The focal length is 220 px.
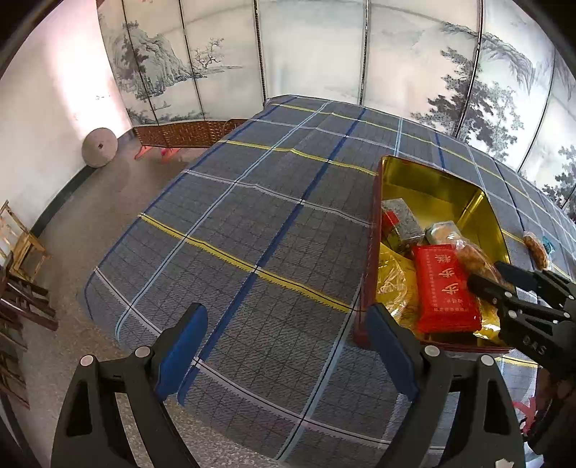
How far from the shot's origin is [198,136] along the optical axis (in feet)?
4.50

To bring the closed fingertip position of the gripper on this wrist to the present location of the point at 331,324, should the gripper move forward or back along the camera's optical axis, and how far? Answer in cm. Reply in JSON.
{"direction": "forward", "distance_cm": 5.4}

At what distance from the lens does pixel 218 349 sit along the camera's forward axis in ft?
0.57

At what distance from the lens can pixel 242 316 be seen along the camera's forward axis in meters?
0.19

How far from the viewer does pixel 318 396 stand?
0.15 m

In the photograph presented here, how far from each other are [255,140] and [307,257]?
0.883 ft

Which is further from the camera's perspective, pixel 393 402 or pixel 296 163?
pixel 296 163

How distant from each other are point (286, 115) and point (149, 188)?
1391 millimetres

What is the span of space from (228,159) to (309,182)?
0.15 meters

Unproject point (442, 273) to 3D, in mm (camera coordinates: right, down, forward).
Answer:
(143, 27, 167)

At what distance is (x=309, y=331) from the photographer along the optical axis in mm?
181

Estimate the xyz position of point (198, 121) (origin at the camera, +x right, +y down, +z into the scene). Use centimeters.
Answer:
(-60.3, -83.6, 125.6)

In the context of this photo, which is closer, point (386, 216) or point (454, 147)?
point (386, 216)

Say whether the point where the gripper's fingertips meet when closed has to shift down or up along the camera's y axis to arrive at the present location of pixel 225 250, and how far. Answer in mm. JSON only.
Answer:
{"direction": "up", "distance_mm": 29}

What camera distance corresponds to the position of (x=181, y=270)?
22.1 centimetres

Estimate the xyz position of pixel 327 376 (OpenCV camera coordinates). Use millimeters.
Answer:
(33, 108, 157)

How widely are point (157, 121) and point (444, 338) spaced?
196.5 cm

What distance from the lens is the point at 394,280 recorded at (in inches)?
6.66

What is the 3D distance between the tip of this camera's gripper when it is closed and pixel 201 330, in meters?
0.05

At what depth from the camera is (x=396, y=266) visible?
17.6cm

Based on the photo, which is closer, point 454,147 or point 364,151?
point 364,151

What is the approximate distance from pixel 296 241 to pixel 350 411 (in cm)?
17.7

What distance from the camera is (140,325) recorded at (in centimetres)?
18.1

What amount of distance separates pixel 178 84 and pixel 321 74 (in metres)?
0.93

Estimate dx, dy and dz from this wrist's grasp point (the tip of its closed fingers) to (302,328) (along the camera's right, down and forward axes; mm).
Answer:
(13, 38, 53)

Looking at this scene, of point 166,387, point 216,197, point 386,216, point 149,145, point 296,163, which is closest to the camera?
point 166,387

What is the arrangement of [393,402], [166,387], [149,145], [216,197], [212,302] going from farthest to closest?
[149,145], [216,197], [212,302], [393,402], [166,387]
